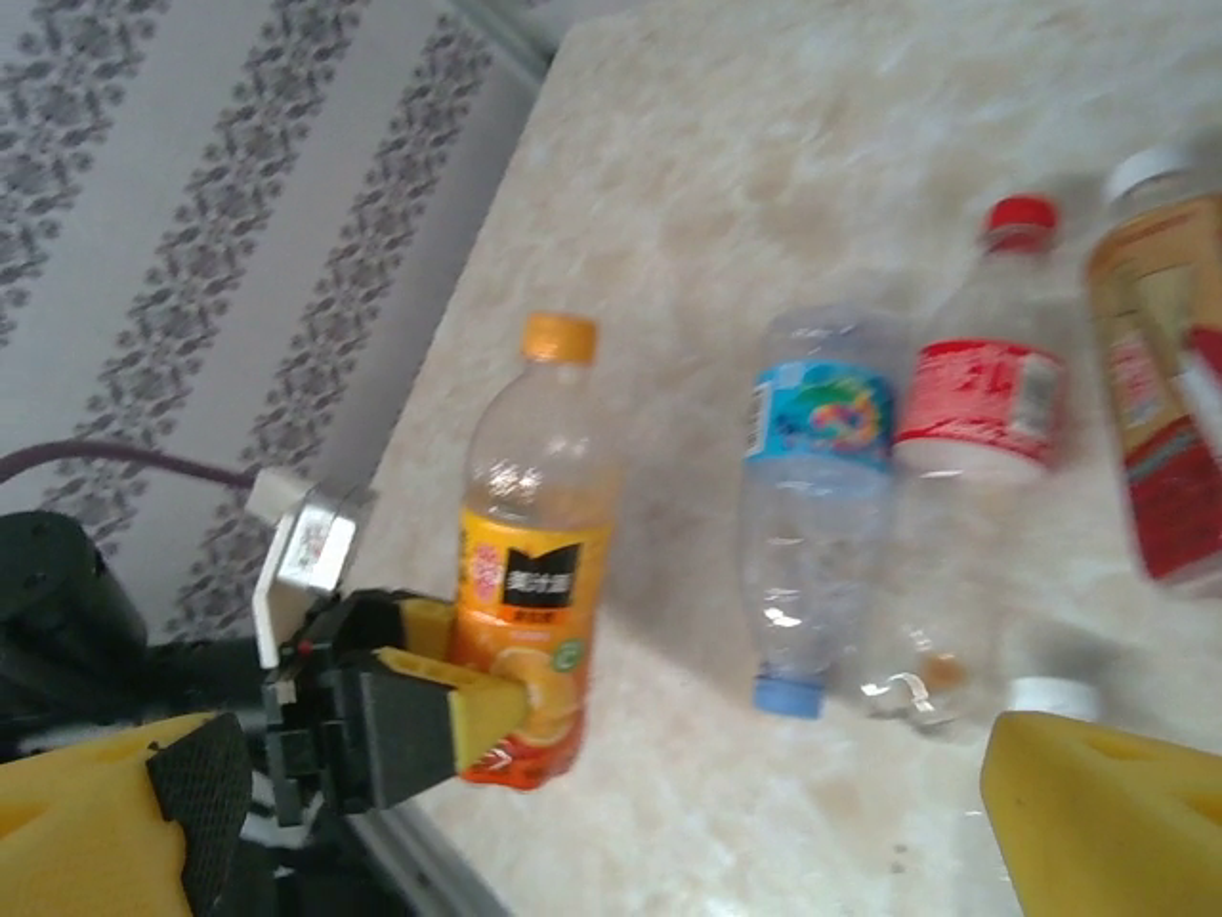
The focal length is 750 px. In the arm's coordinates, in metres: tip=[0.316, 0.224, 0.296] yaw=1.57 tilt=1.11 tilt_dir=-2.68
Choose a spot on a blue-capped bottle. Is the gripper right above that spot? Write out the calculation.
Blue-capped bottle: at (816, 476)
Going straight down, the gripper lands at: (1109, 816)
Gap right in the image ~ -0.067 m
Gap up in the image ~ 0.142 m
Image right, in the arm's axes = (cos(yaw), sin(yaw)) = (cos(1.57), sin(1.57)) = (0.001, 1.000)
Image up, in the arm's axes = (-sin(yaw), cos(yaw)) = (-1.000, 0.001)
Move = gap right * image right + gap up * image up = -0.067 * (0.001, 1.000) + 0.142 * (-1.000, 0.001) = (-0.142, -0.067) m
Target = tip + move = (0.316, 0.224) + (-0.142, -0.067) = (0.174, 0.157) m
Distance to move = sqrt((-0.142)**2 + (-0.067)**2) = 0.157 m
Lined up (within 0.02 m)? 0.157 >= 0.02, so no
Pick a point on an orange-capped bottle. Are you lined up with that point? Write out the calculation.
Orange-capped bottle: at (541, 497)
Going straight down, the gripper lands at: (1109, 816)
Gap right in the image ~ -0.135 m
Gap up in the image ~ 0.115 m
Image right, in the arm's axes = (cos(yaw), sin(yaw)) = (cos(1.57), sin(1.57)) = (0.001, 1.000)
Image up, in the arm's axes = (-sin(yaw), cos(yaw)) = (-1.000, 0.001)
Move = gap right * image right + gap up * image up = -0.135 * (0.001, 1.000) + 0.115 * (-1.000, 0.001) = (-0.115, -0.135) m
Target = tip + move = (0.316, 0.224) + (-0.115, -0.135) = (0.201, 0.089) m
Distance to move = sqrt((-0.115)**2 + (-0.135)**2) = 0.177 m
Lined up (within 0.02 m)? 0.177 >= 0.02, so no
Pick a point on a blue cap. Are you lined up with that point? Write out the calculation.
Blue cap: at (791, 698)
Going straight down, the gripper lands at: (1109, 816)
Gap right in the image ~ -0.103 m
Gap up in the image ~ 0.051 m
Image right, in the arm's axes = (cos(yaw), sin(yaw)) = (cos(1.57), sin(1.57)) = (0.001, 1.000)
Image up, in the arm's axes = (-sin(yaw), cos(yaw)) = (-1.000, 0.001)
Move = gap right * image right + gap up * image up = -0.103 * (0.001, 1.000) + 0.051 * (-1.000, 0.001) = (-0.051, -0.103) m
Target = tip + move = (0.316, 0.224) + (-0.051, -0.103) = (0.265, 0.121) m
Distance to move = sqrt((-0.051)**2 + (-0.103)**2) = 0.115 m
Lined up (within 0.02 m)? 0.115 >= 0.02, so no
